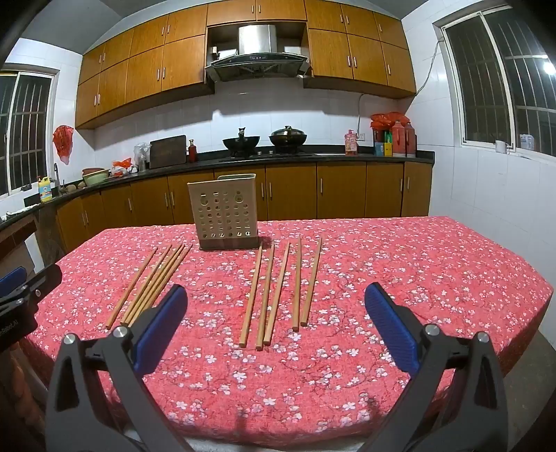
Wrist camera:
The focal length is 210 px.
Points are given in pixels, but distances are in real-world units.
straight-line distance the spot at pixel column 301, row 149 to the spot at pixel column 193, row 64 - 133 centimeters.
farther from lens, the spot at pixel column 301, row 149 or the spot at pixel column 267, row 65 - The spot at pixel column 301, row 149.
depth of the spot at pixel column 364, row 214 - 168 centimeters.
